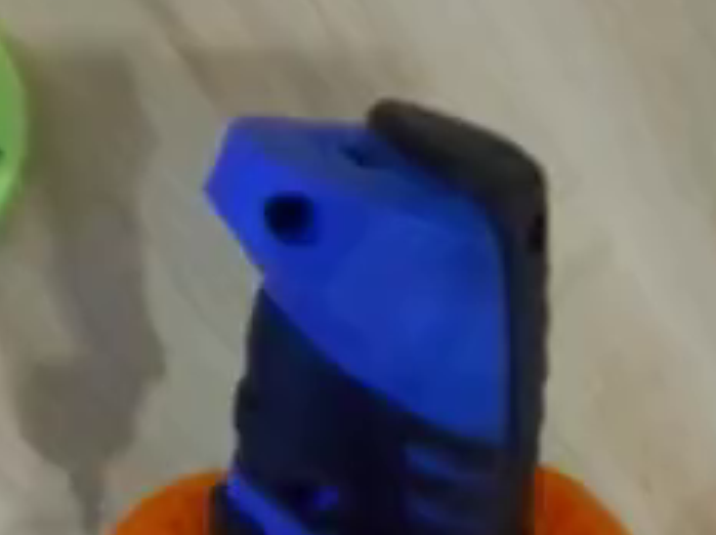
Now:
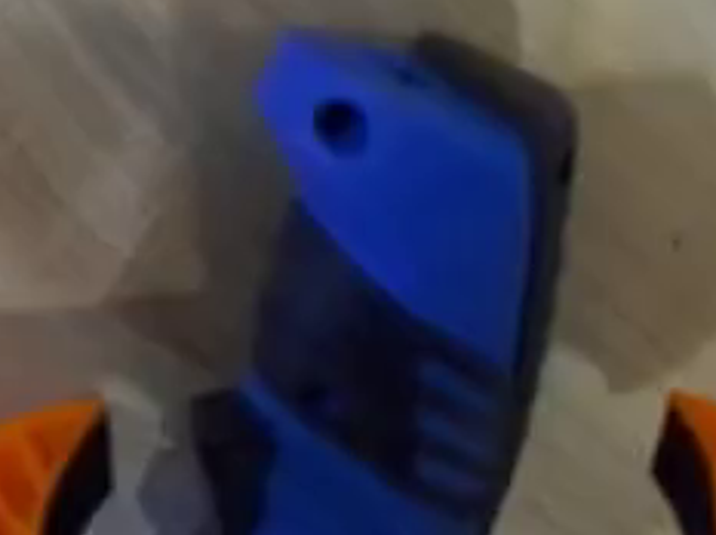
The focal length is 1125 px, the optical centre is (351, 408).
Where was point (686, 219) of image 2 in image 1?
[622, 350]
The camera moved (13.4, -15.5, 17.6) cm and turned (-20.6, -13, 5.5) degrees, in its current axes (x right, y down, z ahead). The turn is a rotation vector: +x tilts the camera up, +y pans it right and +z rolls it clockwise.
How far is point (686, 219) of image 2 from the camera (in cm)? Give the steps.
Same point in image 1: (622, 350)
Lens distortion: small
With the camera's turn undone = (622, 350) rotated by (20.6, 13, -5.5) degrees = (929, -156)
Shift in y = -156 - 219 = -375 px
Pixels from centre = -156 - 408 = -564 px
Depth = (focal length * move down - pixels from centre * move ahead) / shift = (1125 * (-15.5) - (-564) * 17.6) / (-375) = (-17437.5 - (-9926.4)) / (-375) = -7511.1 / (-375) = 20.0 cm
